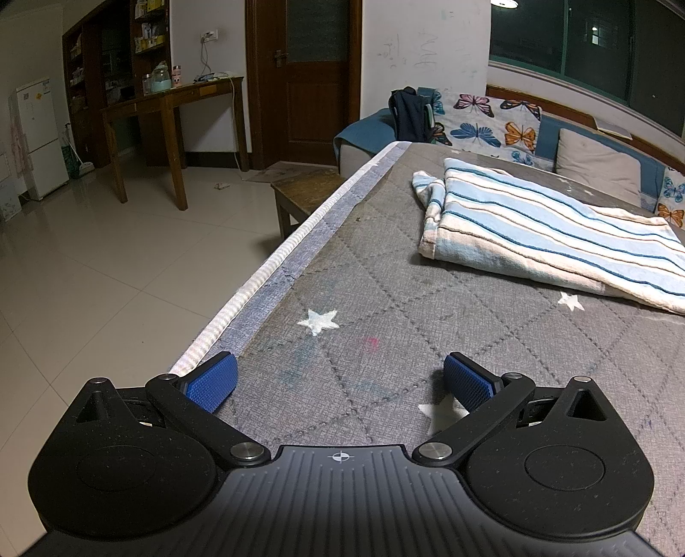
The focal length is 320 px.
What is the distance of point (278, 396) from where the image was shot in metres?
0.14

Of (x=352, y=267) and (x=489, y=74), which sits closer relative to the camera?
(x=352, y=267)

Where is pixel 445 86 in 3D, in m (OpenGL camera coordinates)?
(0.641, 1.215, -1.644)

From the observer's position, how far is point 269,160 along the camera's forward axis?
95.74 inches

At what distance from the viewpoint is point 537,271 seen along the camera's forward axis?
0.687ft

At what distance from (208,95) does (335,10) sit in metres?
1.10

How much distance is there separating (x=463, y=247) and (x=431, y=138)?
127.9 cm

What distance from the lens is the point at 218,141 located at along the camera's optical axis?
2.37 m

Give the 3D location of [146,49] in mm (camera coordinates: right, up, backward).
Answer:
(-1874, 2252, -2026)

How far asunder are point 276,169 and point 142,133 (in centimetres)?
161.1

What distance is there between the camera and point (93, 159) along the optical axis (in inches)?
113.86

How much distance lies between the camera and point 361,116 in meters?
1.94

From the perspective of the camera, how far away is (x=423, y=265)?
0.23m

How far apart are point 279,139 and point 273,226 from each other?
45.33 inches

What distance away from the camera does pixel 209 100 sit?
2.14 m

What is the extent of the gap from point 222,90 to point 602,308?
2364 millimetres

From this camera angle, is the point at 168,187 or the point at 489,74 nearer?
the point at 489,74

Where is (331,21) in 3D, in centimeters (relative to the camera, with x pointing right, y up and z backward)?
(-7.4, 188.0, -174.2)

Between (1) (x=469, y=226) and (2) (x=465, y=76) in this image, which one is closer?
(1) (x=469, y=226)

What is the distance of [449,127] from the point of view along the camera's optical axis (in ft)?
4.87

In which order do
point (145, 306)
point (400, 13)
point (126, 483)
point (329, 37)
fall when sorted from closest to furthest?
point (126, 483), point (145, 306), point (400, 13), point (329, 37)

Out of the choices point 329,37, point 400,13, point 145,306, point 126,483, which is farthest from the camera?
point 329,37

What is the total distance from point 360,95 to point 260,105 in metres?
0.79
